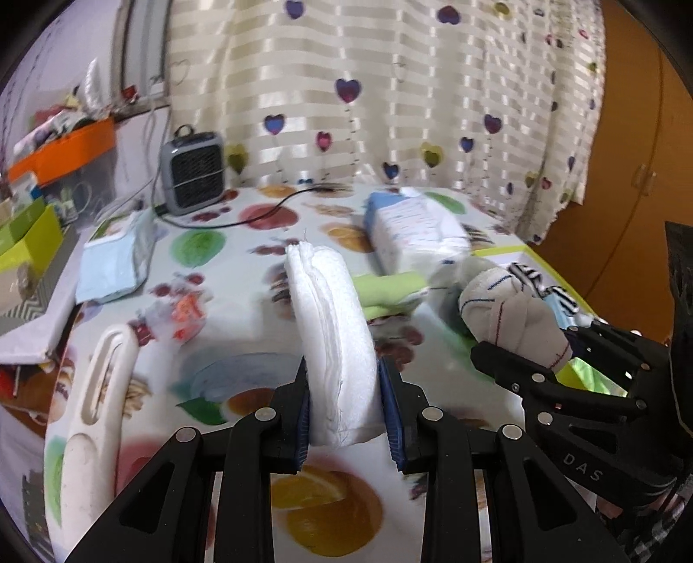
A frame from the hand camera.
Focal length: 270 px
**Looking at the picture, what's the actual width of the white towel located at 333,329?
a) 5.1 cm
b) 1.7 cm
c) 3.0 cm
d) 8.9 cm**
c) 3.0 cm

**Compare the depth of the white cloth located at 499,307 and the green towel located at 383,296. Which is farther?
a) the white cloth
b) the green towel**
b) the green towel

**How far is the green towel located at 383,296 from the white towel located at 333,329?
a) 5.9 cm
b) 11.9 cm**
b) 11.9 cm

